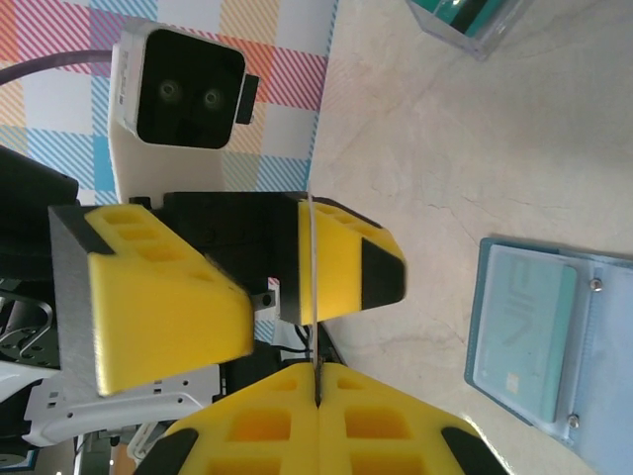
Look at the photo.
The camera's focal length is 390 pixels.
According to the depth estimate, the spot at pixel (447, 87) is 31.5 centimeters from the camera.
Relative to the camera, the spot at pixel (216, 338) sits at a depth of 9.1 centimeters.
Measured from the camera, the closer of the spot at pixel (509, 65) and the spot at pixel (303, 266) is the spot at pixel (303, 266).
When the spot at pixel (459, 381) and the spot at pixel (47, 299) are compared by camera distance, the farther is the spot at pixel (459, 381).
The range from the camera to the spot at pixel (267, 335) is 83.0 centimeters.
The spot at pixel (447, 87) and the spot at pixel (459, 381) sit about 23.1 centimeters from each other.
